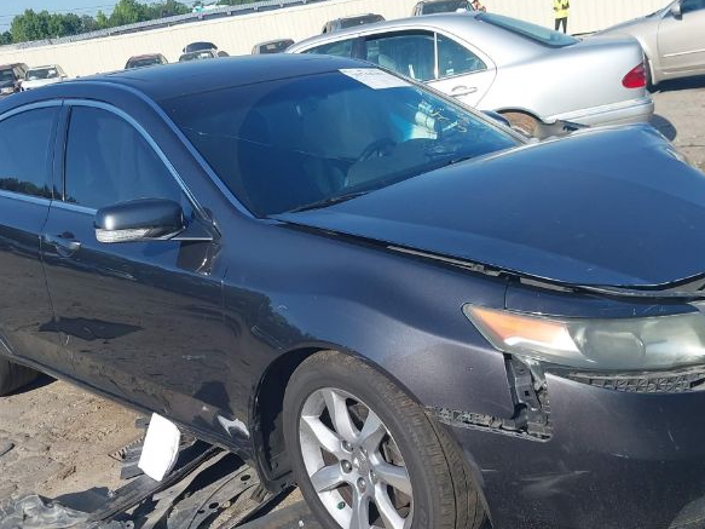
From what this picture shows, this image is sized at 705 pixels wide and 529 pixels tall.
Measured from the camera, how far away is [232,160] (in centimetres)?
357

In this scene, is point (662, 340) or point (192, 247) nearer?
point (662, 340)

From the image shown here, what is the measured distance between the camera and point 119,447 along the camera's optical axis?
4633 mm

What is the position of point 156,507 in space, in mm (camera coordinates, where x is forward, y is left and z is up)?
(3741, 803, -997)

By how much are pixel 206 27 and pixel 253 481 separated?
35.5 meters

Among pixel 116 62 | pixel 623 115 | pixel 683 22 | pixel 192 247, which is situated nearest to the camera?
pixel 192 247

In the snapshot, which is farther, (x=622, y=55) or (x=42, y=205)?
(x=622, y=55)

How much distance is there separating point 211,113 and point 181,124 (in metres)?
0.15

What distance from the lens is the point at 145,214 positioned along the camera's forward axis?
10.9 feet

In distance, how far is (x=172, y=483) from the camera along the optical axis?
12.8 feet

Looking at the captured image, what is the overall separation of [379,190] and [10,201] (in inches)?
81.8

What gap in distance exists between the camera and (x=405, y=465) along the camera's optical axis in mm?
2793

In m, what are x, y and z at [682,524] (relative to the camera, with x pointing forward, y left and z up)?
(2.46, -0.91, -0.72)

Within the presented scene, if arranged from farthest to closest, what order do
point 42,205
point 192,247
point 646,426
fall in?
point 42,205 > point 192,247 > point 646,426

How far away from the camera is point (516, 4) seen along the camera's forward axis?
3121 cm

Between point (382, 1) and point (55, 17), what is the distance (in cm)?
5501

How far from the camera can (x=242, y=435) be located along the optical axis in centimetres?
338

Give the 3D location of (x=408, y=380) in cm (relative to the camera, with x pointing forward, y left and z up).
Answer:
(267, -16, -34)

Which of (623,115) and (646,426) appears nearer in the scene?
(646,426)

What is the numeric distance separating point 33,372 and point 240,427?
2.50m

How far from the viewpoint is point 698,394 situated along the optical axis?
240 centimetres

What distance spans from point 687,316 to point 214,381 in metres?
1.73

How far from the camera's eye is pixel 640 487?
7.91 ft
